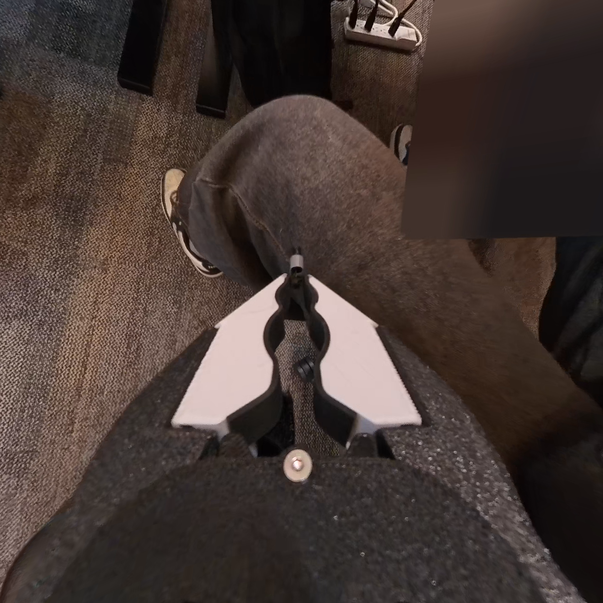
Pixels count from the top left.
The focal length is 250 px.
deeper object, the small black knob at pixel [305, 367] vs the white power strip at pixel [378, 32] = The white power strip.
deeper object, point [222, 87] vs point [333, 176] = Point [222, 87].
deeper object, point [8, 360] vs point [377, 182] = Point [8, 360].
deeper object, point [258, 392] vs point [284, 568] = Point [258, 392].
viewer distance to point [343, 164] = 14 centimetres.
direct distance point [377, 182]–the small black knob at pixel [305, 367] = 62 centimetres.
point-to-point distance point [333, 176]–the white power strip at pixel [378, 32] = 111 centimetres.
